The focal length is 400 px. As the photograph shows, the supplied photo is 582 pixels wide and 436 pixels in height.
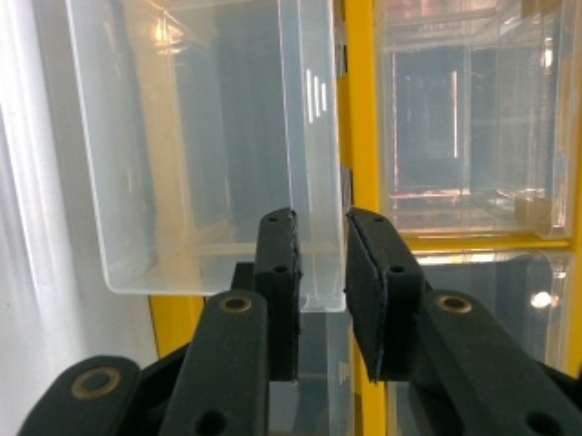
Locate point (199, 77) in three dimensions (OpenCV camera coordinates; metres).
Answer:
(-0.039, -0.060, 0.166)

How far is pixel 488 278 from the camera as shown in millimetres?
188

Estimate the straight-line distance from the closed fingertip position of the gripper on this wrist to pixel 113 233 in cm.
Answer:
9.1

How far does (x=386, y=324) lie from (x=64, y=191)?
0.130 meters

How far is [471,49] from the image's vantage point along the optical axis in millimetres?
173

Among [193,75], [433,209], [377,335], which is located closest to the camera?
[377,335]

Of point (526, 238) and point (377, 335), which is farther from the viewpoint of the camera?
point (526, 238)

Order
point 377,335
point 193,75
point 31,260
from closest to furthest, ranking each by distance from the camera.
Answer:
point 377,335
point 31,260
point 193,75

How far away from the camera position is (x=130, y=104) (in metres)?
0.158

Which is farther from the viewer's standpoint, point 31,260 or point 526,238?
point 526,238

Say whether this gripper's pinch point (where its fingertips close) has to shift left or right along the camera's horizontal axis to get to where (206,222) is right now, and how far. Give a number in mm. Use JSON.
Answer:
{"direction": "left", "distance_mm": 46}

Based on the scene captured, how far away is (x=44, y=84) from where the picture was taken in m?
0.141

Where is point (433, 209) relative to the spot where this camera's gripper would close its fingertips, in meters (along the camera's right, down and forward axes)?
(0.060, -0.010, 0.075)

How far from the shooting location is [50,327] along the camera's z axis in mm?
139

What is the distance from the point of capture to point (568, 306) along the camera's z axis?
0.182 m

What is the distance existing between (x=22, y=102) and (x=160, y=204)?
2.42 inches

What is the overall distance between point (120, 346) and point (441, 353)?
0.159 m

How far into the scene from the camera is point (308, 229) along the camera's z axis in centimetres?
9.9

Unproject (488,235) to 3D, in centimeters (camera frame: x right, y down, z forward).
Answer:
(9.3, 0.8, 18.7)

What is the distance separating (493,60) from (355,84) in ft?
0.203

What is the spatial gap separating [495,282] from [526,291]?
0.57 inches

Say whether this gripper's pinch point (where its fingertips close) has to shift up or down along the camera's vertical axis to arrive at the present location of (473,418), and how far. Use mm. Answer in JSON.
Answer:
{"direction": "down", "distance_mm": 19}

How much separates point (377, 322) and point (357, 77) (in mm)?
128

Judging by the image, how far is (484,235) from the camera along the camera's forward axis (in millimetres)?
187

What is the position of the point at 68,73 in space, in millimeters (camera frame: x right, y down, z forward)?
(-85, -55, 149)

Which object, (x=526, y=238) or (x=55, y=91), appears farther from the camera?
(x=526, y=238)

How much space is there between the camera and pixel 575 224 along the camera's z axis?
6.85 inches
